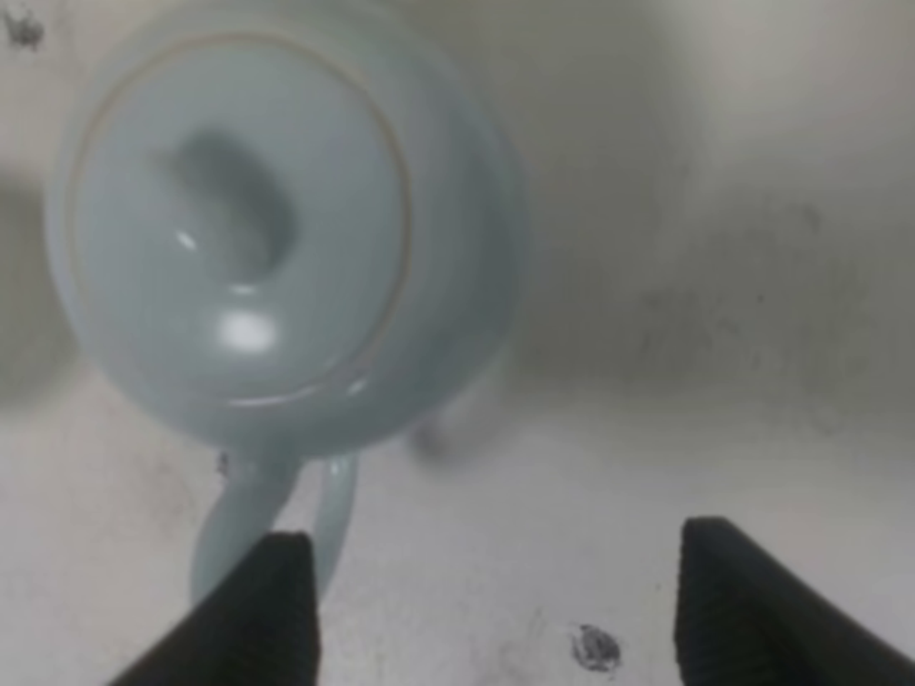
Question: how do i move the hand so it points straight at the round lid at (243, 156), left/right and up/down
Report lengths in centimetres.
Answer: 3.1 to the left / 5.2 up

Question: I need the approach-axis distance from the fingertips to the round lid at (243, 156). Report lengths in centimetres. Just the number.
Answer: 1.8

